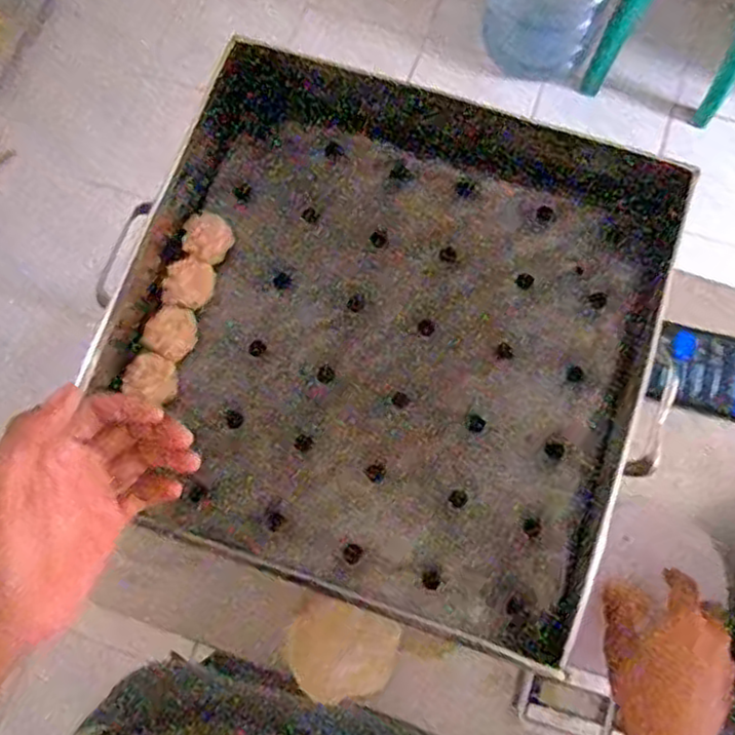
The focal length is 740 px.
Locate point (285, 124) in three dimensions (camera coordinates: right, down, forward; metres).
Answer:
(-0.068, -0.203, 0.614)

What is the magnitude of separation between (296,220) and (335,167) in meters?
0.056

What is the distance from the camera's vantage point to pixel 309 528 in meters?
0.607

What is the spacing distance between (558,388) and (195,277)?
1.049ft

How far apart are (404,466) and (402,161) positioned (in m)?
0.263

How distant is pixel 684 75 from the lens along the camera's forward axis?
5.502 feet

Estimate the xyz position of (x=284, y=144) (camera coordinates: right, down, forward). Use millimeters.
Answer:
(-70, -188, 619)

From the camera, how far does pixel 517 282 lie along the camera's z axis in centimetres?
64.5

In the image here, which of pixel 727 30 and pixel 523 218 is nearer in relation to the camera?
pixel 523 218

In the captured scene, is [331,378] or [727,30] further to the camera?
[727,30]

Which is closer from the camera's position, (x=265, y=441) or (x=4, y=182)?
(x=265, y=441)

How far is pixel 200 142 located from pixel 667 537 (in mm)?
543

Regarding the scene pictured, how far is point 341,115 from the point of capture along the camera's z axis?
62.1cm

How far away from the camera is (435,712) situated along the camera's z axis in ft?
2.137

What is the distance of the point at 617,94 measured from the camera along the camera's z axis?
176.7 cm

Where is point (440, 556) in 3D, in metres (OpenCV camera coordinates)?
(0.059, 0.153, 0.593)

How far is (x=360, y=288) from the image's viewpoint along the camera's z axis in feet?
2.114

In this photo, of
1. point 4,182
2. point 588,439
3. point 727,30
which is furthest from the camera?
point 4,182

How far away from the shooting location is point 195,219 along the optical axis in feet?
2.019

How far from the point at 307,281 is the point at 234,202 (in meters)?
0.091

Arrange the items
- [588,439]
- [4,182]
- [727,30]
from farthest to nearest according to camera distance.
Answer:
[4,182] > [727,30] > [588,439]

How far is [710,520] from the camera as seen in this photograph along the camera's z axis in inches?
27.23

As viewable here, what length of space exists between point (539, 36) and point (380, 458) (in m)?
1.434
